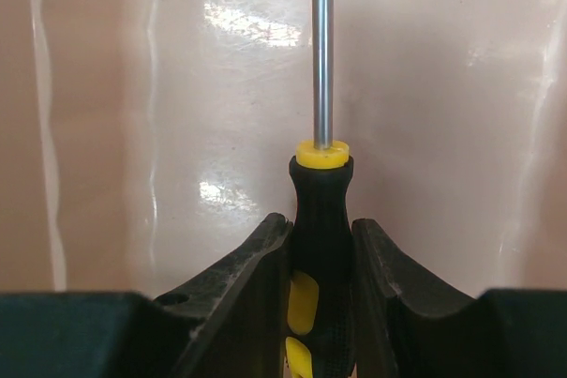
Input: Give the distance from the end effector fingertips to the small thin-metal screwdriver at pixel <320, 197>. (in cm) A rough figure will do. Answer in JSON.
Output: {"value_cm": 3}
